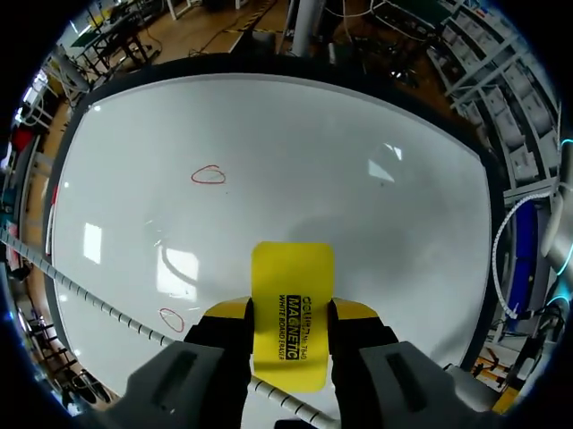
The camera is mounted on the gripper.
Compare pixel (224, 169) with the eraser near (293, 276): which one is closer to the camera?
The eraser near (293, 276)
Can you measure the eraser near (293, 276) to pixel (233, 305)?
3.4 cm
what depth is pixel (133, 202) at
16.3 cm
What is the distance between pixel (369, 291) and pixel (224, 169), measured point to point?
20.0 cm
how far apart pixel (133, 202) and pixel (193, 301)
13.4 cm
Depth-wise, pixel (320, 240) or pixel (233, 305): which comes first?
Pixel (233, 305)
